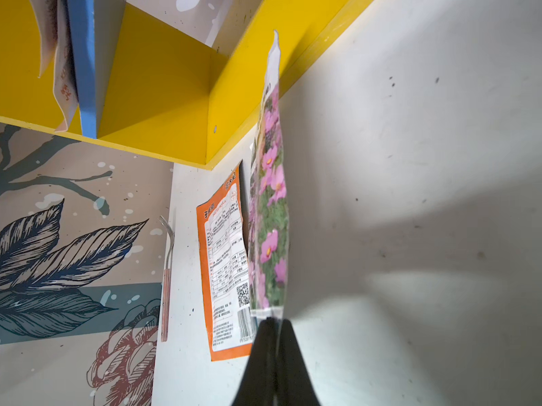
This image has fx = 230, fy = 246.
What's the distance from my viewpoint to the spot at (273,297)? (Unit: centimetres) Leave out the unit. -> 9.0
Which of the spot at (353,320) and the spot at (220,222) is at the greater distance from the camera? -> spot at (220,222)
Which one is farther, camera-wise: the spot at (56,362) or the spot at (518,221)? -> spot at (56,362)
